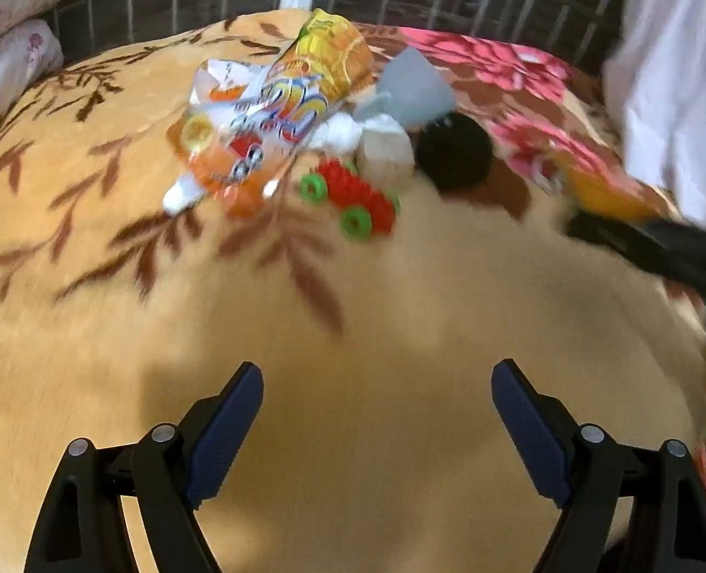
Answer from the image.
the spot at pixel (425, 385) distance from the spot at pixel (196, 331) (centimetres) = 10
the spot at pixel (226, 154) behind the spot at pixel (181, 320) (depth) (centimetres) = 3
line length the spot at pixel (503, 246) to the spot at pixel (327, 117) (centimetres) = 15
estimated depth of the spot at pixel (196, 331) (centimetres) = 14
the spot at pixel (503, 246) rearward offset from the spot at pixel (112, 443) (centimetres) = 12
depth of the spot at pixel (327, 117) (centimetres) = 21
